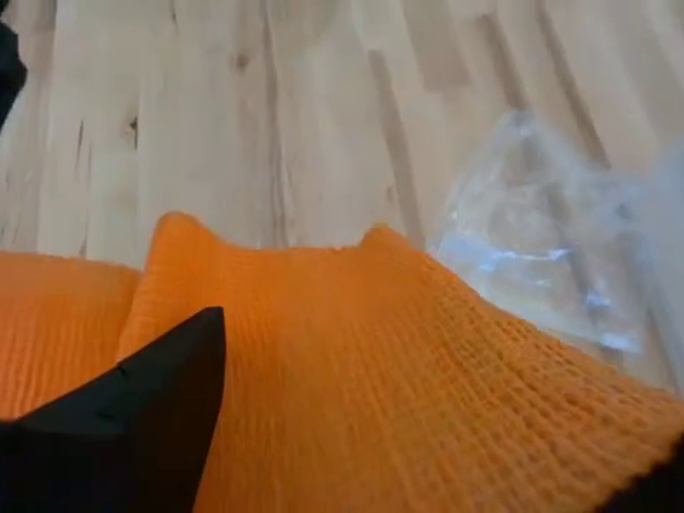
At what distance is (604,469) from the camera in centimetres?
6.5

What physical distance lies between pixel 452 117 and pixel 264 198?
0.179 meters

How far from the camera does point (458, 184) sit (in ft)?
1.283

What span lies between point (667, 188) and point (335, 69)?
29.3 centimetres

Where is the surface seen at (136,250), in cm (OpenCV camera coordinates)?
(-17.0, -0.5, 36.6)

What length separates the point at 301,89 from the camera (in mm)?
422

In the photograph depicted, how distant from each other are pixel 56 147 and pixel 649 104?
1.716 ft

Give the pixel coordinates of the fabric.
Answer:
[412, 385]

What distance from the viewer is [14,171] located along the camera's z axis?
0.388 metres

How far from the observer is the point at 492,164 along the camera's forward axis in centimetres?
39.8

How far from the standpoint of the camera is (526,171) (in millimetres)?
396

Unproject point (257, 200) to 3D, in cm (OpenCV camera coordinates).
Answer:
(-7.2, -4.7, 38.3)

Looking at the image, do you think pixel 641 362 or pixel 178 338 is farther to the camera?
pixel 641 362

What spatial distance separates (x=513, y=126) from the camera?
0.411 meters

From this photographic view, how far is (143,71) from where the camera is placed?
42.6 centimetres

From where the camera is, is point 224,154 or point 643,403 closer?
point 643,403

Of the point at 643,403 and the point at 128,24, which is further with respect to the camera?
the point at 128,24

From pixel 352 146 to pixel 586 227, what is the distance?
0.645 feet
